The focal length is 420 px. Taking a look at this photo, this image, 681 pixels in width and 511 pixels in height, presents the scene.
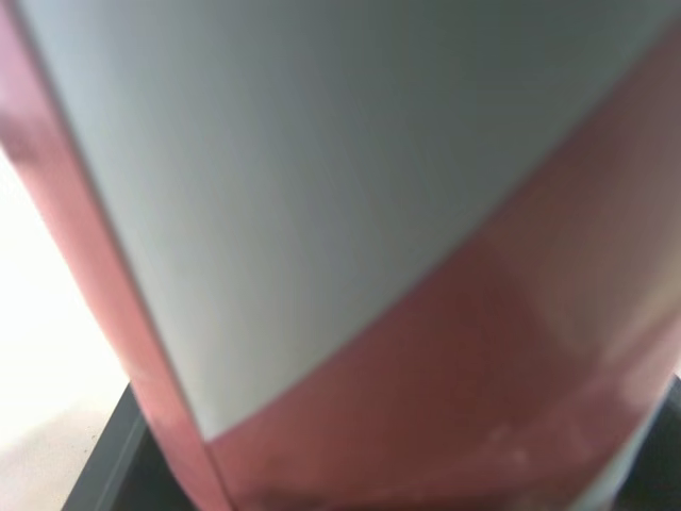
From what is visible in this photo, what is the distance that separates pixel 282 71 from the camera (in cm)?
3.4

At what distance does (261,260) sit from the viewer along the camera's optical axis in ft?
0.130

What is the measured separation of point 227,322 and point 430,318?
2.0 centimetres

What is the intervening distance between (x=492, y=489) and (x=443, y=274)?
0.032 m

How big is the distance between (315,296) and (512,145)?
0.074ft

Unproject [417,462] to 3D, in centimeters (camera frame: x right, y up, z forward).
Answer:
(0.8, -2.2, 4.4)

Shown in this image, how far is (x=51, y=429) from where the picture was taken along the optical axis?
150 mm

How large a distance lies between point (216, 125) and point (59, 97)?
0.056 ft

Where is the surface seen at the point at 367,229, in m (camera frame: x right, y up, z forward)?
(0.002, 0.002, 0.038)

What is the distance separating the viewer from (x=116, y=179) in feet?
0.135

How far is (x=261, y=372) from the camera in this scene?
0.043 metres

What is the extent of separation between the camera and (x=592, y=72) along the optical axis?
3.7cm

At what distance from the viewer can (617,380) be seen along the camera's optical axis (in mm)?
67

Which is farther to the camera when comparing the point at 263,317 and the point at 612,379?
the point at 612,379

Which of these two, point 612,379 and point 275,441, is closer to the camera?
point 275,441

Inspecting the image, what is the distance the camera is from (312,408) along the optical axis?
0.042m

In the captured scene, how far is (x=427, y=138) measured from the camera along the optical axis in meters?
0.036

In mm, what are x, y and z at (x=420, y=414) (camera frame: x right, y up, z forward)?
(8, -16, 42)

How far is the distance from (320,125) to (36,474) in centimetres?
16.4

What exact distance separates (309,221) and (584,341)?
0.124 feet
